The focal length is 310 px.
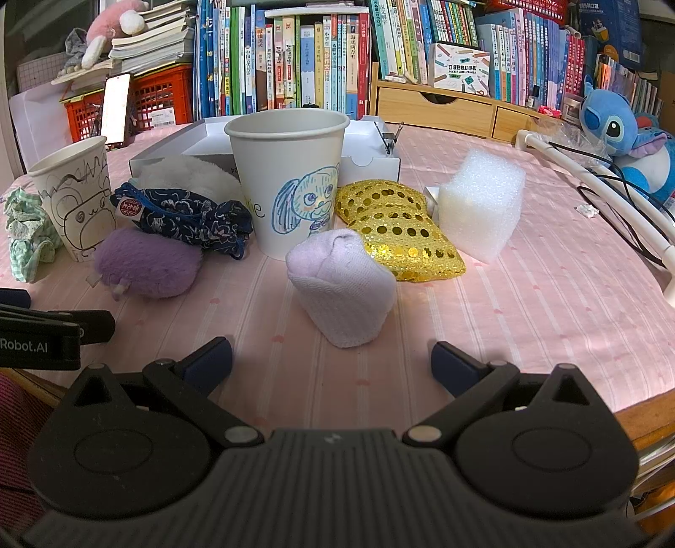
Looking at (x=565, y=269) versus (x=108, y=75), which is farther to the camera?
(x=108, y=75)

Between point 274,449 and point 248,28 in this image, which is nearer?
point 274,449

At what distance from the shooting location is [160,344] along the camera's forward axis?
15.1cm

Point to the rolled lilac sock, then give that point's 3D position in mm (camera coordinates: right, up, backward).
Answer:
[341, 287], at (3, -8, -137)

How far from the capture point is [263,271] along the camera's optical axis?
200 mm

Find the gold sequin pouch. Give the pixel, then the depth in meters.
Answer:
[401, 235], 0.187 meters

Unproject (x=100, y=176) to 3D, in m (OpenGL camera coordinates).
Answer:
(-0.183, 0.073, -0.189)

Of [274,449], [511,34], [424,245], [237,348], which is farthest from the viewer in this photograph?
[511,34]

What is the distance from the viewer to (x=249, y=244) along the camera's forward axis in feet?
0.73

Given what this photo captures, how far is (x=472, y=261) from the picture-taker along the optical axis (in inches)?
8.55

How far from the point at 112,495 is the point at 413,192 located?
24.8 centimetres

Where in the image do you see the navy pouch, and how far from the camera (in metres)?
(185, 215), 0.170 metres

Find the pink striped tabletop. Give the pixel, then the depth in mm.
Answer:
(527, 304), 183 mm

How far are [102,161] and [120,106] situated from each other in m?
0.44

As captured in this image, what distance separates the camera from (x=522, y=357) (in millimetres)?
150

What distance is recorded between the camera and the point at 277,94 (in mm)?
569

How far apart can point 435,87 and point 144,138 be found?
590mm

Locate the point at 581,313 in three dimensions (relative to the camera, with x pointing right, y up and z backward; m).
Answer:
(0.178, -0.032, -0.174)

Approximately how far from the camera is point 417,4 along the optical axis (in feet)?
1.49

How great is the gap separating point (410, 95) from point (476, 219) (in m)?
0.44

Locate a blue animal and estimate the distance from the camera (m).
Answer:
[292, 184], 0.172 m

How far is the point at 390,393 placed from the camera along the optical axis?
0.14 metres

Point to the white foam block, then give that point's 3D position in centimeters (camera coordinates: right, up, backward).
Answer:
(481,207), at (9.4, 4.0, -18.3)
